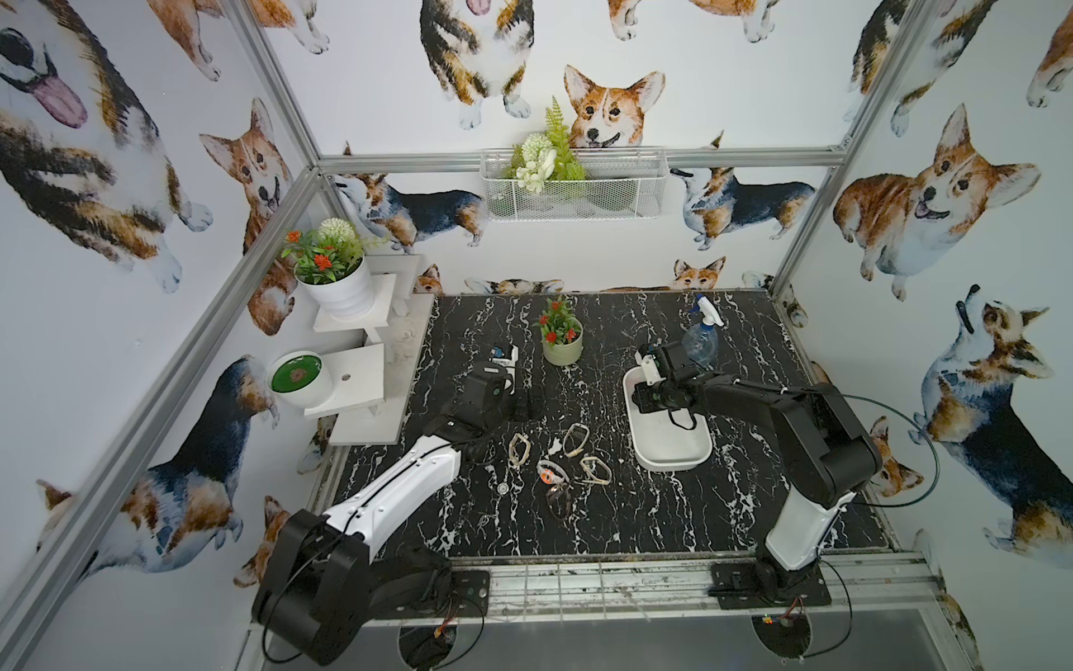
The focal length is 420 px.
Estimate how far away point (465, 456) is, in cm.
60.2
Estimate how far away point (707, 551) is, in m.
0.80
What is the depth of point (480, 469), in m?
0.91
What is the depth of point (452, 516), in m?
0.85
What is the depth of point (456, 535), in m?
0.82
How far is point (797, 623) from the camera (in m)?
0.75
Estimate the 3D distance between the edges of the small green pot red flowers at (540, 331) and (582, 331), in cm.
10.3
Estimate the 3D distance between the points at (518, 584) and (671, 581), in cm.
28.1
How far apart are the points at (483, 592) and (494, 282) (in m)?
0.80
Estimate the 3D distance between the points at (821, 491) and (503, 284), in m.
0.97
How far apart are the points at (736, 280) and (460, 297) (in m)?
0.83
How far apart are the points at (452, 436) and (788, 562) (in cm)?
54.1
